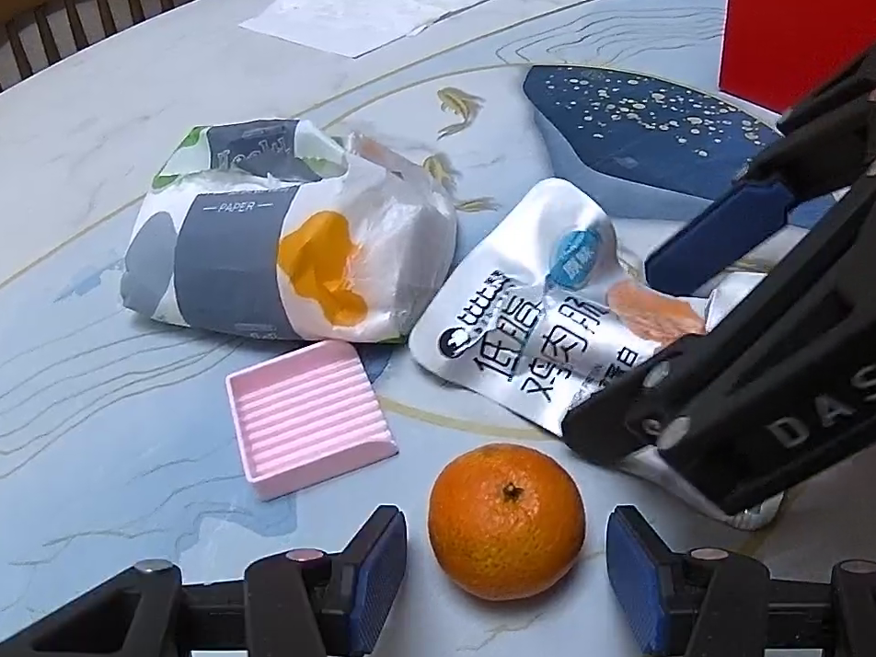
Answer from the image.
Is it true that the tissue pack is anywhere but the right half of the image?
yes
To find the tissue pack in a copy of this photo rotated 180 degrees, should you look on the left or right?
right
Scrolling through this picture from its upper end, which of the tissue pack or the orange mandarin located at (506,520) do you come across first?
the tissue pack
